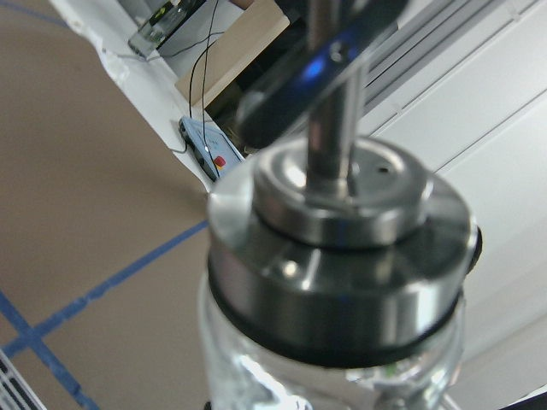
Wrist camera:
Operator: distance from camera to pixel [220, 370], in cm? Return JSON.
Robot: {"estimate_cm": 19.0}
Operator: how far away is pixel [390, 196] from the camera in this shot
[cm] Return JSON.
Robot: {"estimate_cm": 15.4}
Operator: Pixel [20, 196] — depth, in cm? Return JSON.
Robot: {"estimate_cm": 34.6}
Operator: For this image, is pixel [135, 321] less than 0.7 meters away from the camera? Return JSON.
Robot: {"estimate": true}
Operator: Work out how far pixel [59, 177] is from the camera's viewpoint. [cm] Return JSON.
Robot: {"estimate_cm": 40.3}
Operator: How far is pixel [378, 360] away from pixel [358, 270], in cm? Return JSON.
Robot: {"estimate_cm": 3.8}
